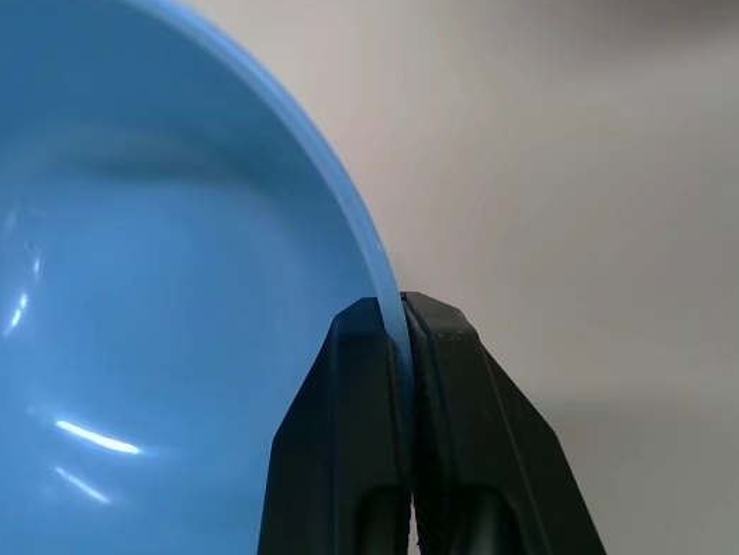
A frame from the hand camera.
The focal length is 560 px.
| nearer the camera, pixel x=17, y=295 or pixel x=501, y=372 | pixel x=501, y=372 |
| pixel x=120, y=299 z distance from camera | 13.2 cm |
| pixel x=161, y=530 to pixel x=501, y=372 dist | 10.6 cm |
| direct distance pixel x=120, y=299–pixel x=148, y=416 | 3.1 cm |
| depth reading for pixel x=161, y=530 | 13.5 cm |
